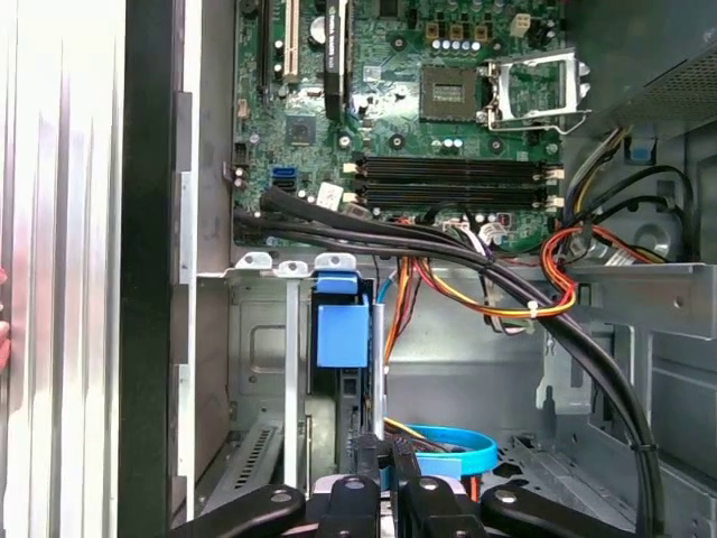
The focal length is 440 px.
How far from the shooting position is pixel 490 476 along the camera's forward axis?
0.29m

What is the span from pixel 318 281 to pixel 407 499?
3.66 inches

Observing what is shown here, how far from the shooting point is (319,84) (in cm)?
32.5

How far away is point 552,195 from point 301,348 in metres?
0.23

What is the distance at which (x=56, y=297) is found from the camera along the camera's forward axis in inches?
13.21

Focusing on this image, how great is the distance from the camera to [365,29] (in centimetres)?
32.9

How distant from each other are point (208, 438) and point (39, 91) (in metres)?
0.29

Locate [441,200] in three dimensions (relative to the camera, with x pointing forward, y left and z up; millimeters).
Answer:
(323, -61, 54)

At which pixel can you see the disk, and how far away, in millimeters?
(342, 335), 186 millimeters

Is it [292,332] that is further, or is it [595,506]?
[595,506]

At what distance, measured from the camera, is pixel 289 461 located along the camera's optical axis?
0.620 feet

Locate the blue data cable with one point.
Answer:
[447, 450]

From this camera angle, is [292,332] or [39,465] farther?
[39,465]

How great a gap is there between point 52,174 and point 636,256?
1.399ft

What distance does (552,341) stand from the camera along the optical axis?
0.29m

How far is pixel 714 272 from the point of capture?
0.642ft

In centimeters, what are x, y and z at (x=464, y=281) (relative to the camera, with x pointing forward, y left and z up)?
(34.8, -8.3, -0.6)

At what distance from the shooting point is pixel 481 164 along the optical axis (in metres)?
0.33

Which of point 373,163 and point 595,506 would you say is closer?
point 595,506
